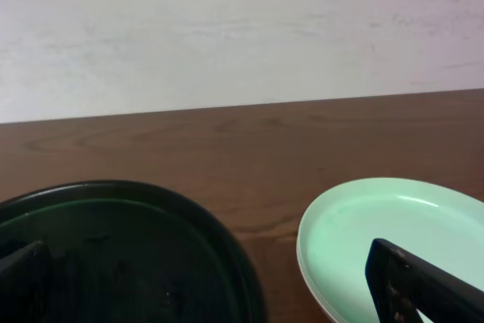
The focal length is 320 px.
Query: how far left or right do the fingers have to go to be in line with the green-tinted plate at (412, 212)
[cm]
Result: right 20.6 cm
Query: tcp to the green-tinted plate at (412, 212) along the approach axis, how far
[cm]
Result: 19.0 cm
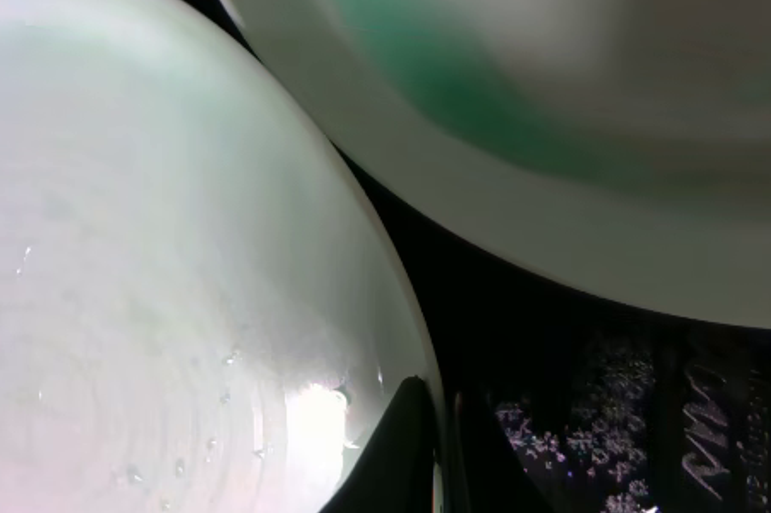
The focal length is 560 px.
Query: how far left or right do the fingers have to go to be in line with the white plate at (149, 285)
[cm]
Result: left 5.7 cm
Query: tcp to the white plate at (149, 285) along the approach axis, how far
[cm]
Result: 2.5 cm
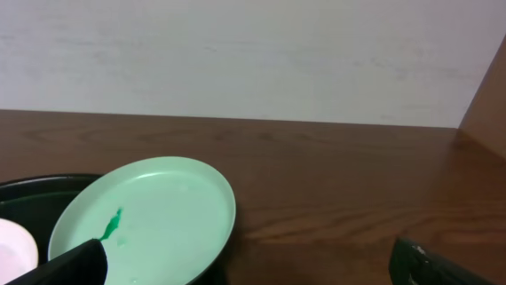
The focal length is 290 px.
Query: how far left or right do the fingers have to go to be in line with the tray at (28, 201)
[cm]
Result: left 25.8 cm
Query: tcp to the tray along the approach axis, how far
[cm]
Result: 21.7 cm
